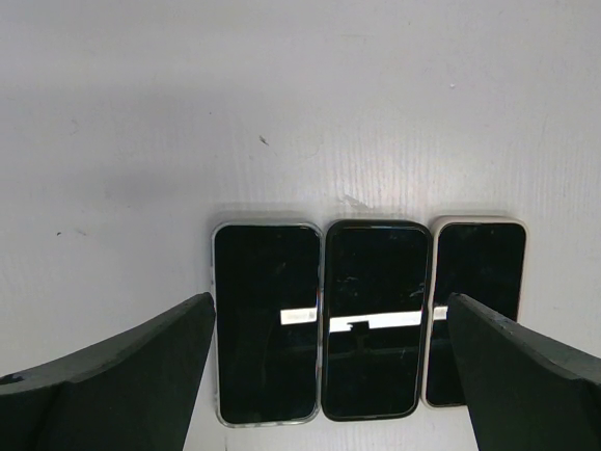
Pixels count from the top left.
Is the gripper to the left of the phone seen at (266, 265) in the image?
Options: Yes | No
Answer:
No
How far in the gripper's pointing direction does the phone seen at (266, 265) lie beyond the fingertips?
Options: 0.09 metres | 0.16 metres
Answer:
0.09 metres
